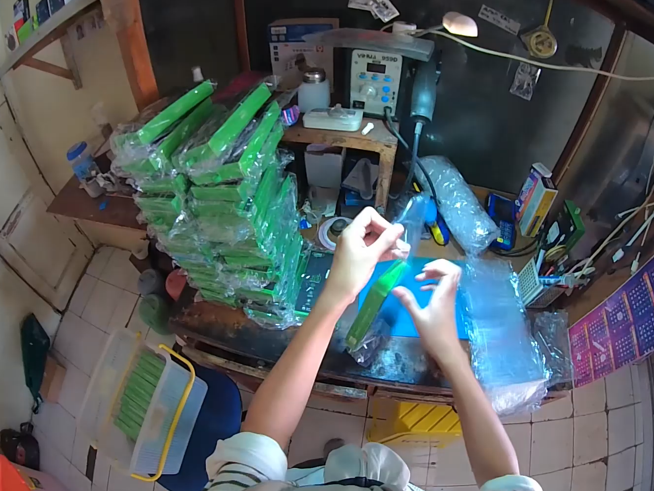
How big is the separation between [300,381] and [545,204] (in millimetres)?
691

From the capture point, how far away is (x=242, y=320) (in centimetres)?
60.4

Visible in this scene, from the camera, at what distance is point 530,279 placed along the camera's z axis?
1.786 feet

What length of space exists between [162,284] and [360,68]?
135.4cm

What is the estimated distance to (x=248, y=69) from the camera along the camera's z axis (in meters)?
0.657

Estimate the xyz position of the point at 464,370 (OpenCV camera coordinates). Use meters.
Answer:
(0.170, 0.159, 0.329)

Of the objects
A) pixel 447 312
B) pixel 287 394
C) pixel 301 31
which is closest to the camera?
pixel 287 394

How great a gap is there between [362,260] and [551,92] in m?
0.694

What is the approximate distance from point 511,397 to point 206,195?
26.02 inches

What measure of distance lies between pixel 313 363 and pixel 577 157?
0.781 metres

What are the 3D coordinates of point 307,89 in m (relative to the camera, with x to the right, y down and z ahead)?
(-0.040, -0.275, 0.485)

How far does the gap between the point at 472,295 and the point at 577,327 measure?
270 mm

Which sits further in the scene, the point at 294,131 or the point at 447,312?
the point at 294,131

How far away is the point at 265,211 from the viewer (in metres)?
0.490

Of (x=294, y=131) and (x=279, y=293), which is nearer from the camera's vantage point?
(x=294, y=131)

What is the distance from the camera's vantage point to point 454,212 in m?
0.631

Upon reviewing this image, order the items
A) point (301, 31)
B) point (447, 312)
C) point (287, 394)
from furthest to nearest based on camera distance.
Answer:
point (301, 31), point (447, 312), point (287, 394)

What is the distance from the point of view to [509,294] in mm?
603

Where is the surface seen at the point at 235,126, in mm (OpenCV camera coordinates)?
(-126, -157, 371)

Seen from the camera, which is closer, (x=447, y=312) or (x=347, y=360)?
(x=447, y=312)

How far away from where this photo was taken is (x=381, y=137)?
1.531 ft

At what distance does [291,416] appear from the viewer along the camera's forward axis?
32.0 centimetres

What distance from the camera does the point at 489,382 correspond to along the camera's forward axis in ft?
1.594
